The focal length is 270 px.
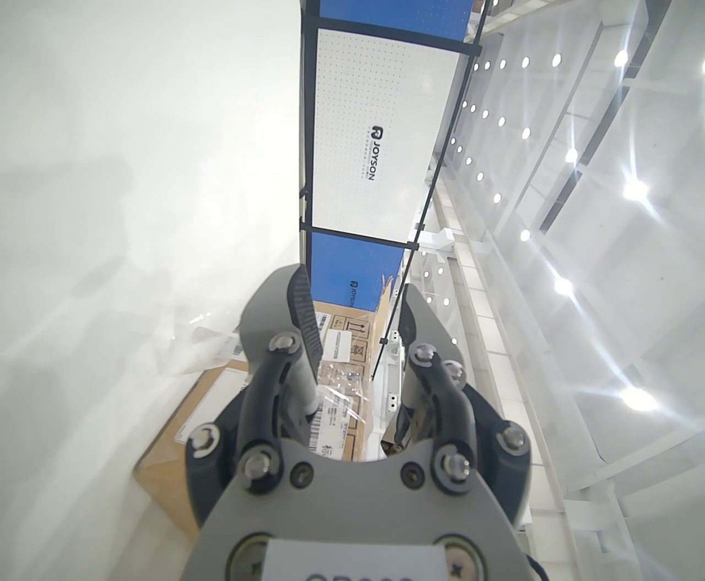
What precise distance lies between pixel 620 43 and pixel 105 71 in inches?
269.93

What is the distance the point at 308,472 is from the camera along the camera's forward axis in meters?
0.06

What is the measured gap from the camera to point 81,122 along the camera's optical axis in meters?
0.11

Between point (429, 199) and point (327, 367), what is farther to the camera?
point (429, 199)

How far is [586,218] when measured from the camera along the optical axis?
14.431 feet

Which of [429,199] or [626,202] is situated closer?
[429,199]

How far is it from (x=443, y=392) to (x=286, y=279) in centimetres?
7.7

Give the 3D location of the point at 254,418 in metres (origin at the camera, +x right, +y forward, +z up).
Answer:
(-0.028, 0.068, -0.034)

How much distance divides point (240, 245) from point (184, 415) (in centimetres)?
16.9

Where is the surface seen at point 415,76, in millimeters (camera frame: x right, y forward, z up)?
(365, 1712, 1444)

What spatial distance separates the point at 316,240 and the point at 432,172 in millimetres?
1227

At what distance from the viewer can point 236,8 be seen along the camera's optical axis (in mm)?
190

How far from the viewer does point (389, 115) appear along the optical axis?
1.88 meters

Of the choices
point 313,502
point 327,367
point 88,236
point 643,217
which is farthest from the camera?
point 643,217

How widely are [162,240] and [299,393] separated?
0.15 metres

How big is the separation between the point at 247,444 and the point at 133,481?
202mm

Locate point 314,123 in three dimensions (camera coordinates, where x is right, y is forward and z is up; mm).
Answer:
(-353, 1980, 1281)

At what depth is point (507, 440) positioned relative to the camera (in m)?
0.07

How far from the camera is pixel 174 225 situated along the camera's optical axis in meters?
0.18

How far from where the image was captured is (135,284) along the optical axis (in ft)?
0.52

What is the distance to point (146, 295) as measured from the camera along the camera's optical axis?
16.8 cm

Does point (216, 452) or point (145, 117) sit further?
point (145, 117)

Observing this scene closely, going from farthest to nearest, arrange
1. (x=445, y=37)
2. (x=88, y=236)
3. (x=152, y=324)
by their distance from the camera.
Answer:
(x=445, y=37) > (x=152, y=324) > (x=88, y=236)
